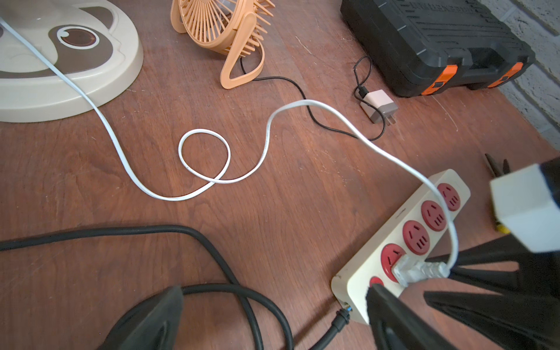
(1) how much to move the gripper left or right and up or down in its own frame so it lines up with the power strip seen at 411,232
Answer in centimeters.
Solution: Right: 15.2 cm; down: 6.1 cm
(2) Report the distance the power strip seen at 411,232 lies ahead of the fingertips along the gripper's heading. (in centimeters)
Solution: 10.9 cm
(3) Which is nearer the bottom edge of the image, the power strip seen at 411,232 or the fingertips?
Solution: The fingertips
